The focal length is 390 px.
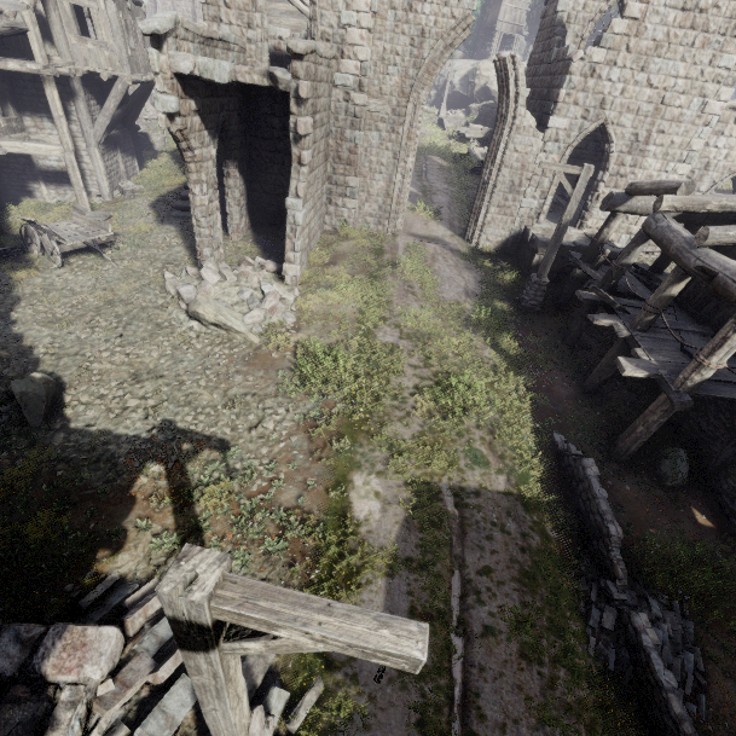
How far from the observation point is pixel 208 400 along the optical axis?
941cm

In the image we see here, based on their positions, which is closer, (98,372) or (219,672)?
(219,672)

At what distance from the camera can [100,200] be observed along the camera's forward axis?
19150 millimetres

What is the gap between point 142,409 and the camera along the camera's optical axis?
8.98 meters

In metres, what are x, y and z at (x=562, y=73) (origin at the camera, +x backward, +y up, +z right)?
(-14.53, 10.95, 7.22)

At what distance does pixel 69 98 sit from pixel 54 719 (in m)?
22.4

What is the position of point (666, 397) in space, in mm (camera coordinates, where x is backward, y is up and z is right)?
(-8247, -621, 6338)

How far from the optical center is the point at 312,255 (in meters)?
15.4

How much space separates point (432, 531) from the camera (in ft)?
24.4

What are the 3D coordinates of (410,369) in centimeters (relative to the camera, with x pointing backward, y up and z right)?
(-1100, -4, 119)

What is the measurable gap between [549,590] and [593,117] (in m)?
16.6

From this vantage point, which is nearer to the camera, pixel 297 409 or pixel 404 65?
pixel 297 409

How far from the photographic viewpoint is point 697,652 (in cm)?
650

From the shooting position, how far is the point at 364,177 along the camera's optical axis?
16390mm

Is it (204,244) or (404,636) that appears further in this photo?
(204,244)

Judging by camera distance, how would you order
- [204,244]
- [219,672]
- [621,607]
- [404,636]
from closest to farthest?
[404,636] → [219,672] → [621,607] → [204,244]

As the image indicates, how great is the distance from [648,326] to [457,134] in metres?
30.9

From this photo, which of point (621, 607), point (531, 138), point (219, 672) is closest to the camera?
point (219, 672)

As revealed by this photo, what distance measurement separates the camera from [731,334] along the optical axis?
7126 mm

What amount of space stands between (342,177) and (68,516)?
48.5ft

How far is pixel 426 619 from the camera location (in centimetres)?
633

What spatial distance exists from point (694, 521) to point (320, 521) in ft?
26.7

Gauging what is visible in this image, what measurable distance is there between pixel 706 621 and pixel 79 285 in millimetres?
18205
